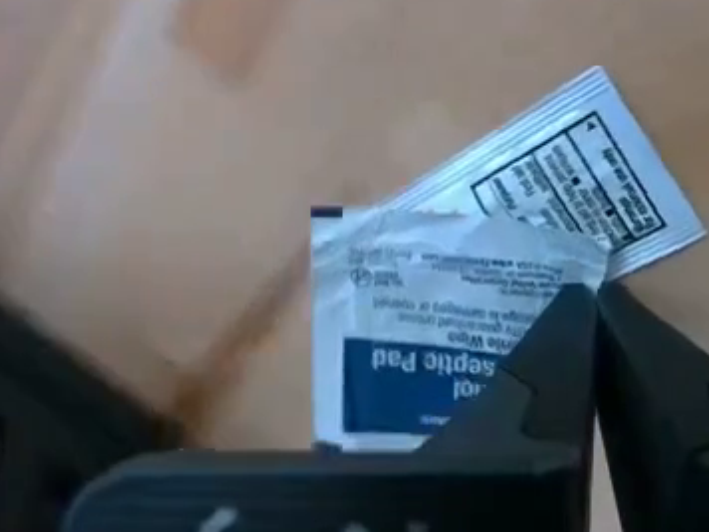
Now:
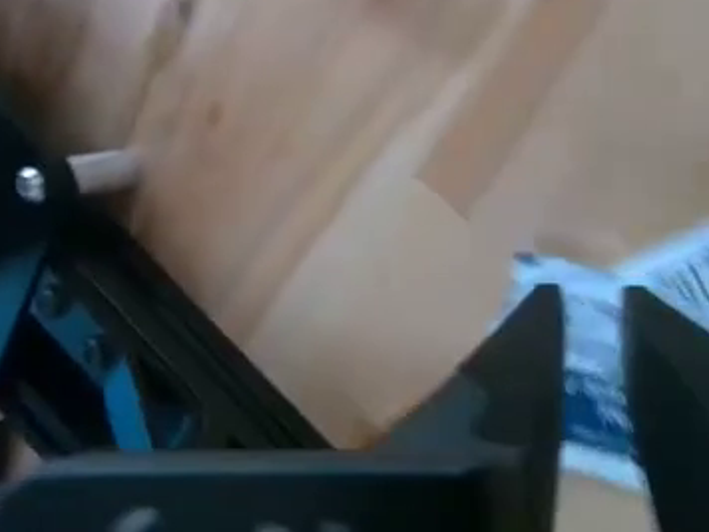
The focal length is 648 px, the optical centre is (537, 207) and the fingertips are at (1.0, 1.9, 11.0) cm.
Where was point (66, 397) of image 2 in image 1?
out of view
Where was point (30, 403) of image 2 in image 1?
out of view
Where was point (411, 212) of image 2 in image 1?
[171, 87]
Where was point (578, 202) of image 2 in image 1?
[384, 74]
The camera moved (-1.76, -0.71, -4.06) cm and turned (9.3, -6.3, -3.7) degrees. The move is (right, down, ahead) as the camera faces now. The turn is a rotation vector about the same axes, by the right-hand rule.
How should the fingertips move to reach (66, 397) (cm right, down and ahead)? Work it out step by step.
Same point in image 1: out of view, so can't triangulate
Depth ≈ 19.8 cm
Right of the camera ≈ -14.6 cm
Down from the camera ≈ 5.9 cm
From the fingertips = (right, down, depth) - fingertips = (-14.6, 5.9, 19.8) - (1.0, 1.9, 11.0) = (-15.6, 4.0, 8.8) cm
Between the fingers? no
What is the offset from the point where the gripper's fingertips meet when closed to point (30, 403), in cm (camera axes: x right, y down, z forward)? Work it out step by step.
Same point in image 1: out of view, so can't triangulate
Depth ≈ 20.6 cm
Right of the camera ≈ -16.4 cm
Down from the camera ≈ 6.3 cm
From the fingertips = (right, down, depth) - fingertips = (-16.4, 6.3, 20.6) - (1.0, 1.9, 11.0) = (-17.4, 4.4, 9.6) cm
Between the fingers? no
